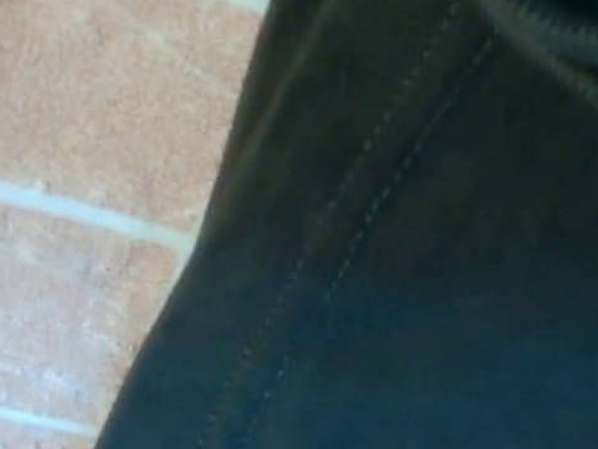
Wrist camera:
**Question:** Work out how far the spot at (156, 438) is from the spot at (487, 58). Use centimeters. Roughly is fine. Leave out the unit.
**Answer:** 8

**Question:** What's the z-distance of the spot at (512, 110) from the camera? Use centimeters. Roughly is fine. Leave out the unit.
**Answer:** 15

**Question:** What is the direct line distance between the spot at (285, 347) and the spot at (312, 34)? Use centimeters. Roughly is fine. Leave out the unit.
**Answer:** 5

**Question:** Which is farther from the spot the photo was taken from, the spot at (487, 58) or the spot at (285, 347)?
**Answer:** spot at (285, 347)

